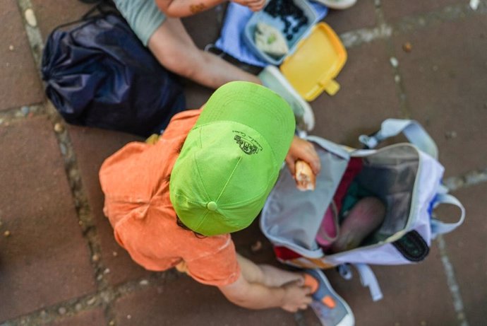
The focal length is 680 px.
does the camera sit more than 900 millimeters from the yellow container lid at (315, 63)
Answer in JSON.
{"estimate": true}
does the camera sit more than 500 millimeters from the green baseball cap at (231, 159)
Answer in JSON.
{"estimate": true}
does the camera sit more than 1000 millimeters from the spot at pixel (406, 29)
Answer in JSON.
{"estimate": true}
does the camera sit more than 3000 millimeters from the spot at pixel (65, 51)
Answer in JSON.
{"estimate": false}
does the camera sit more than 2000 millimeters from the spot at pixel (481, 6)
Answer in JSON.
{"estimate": false}
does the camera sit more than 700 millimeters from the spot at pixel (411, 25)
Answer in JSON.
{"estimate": true}
